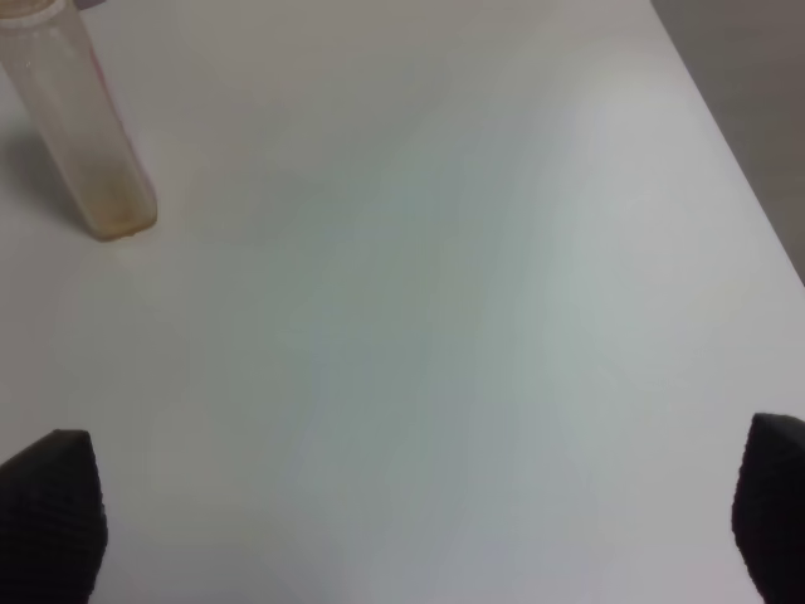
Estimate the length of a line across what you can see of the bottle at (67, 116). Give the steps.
Actual span ≈ 3.8 cm
Opposite edges: (38, 129), (110, 99)
Apparent span = √((110 − 38)² + (129 − 99)²) = 78 px
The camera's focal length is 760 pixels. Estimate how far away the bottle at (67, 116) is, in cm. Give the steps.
Depth = focal length × actual span ÷ apparent span = 760 × 3.8 ÷ 78 = 37.0 cm
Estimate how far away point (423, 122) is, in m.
0.523
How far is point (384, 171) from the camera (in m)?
0.492
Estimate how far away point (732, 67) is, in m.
0.711
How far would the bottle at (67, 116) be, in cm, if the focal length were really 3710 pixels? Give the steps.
Depth = focal length × actual span ÷ apparent span = 3710 × 3.8 ÷ 78 = 180.7 cm
